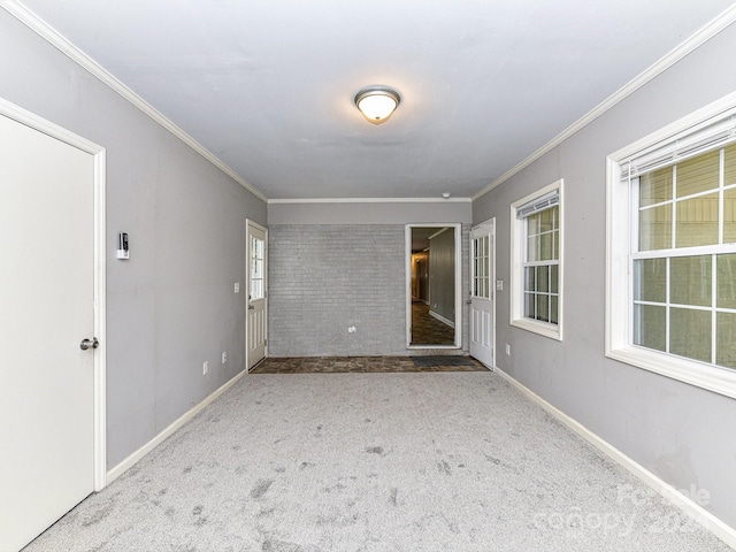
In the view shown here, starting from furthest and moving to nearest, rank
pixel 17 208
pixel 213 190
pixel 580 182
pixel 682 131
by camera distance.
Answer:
pixel 213 190 > pixel 580 182 > pixel 682 131 > pixel 17 208

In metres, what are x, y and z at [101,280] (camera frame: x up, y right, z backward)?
(-0.02, -1.62, -2.09)

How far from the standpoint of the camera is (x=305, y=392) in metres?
3.86

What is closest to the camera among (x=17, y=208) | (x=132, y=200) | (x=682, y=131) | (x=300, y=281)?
(x=17, y=208)

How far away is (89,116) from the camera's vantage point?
2.03 meters

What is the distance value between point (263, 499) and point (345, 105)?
2629mm

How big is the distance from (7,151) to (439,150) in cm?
305

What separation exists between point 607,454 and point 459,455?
1.05 m

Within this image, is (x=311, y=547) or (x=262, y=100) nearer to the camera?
(x=311, y=547)

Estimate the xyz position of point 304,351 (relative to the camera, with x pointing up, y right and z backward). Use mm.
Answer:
(-1207, -1023, -5523)

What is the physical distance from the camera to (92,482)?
6.72ft

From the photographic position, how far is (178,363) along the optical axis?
117 inches

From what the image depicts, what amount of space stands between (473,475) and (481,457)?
0.86 ft

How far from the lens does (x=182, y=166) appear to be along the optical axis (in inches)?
119

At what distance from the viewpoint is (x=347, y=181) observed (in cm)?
449

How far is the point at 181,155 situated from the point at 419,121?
81.3 inches

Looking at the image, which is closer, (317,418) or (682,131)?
(682,131)

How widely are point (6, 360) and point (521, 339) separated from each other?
13.6ft

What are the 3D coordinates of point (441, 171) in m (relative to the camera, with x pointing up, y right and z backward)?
(1.24, 0.87, -4.10)

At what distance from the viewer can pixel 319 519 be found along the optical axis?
1839mm

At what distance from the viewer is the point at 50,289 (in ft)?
5.83

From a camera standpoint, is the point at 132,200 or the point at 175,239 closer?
the point at 132,200

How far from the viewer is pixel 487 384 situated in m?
4.12
